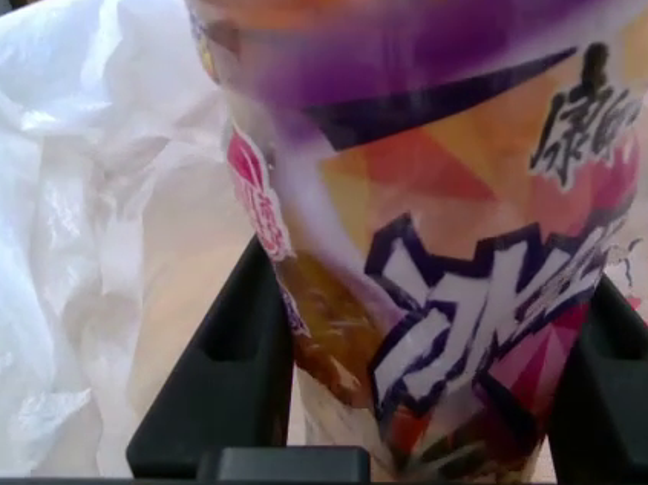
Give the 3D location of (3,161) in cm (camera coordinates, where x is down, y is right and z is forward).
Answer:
(-1.7, -6.5, 10.8)

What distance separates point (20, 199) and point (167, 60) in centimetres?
5.6

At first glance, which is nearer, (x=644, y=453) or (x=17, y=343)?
(x=644, y=453)

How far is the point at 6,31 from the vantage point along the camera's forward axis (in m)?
0.119

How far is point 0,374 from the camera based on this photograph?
0.091m

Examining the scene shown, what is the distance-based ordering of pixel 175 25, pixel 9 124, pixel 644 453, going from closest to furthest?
pixel 644 453 < pixel 9 124 < pixel 175 25

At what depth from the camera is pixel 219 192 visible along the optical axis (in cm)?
18.1

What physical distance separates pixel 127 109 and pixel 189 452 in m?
0.096

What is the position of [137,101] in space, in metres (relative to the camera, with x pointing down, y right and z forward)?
(-0.037, -0.049, 0.136)

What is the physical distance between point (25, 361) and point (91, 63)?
7.2 cm

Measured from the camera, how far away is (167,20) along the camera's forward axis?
13.6cm

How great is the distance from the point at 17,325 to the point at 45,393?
0.53 inches

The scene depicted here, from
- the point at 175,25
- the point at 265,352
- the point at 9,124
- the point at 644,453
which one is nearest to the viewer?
the point at 644,453

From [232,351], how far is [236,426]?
0.73 inches

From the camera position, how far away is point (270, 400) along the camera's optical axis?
8.0 cm

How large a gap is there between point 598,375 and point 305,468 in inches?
1.82

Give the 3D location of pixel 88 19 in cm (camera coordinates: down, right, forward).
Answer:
(-5.5, -5.7, 12.6)

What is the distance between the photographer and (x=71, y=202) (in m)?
0.118

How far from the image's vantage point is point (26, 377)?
3.62 inches

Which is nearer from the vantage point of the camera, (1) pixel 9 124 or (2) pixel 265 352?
(2) pixel 265 352

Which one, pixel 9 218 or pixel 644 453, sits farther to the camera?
pixel 9 218

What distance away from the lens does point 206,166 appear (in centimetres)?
16.9

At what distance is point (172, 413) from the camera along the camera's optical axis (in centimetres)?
7.4
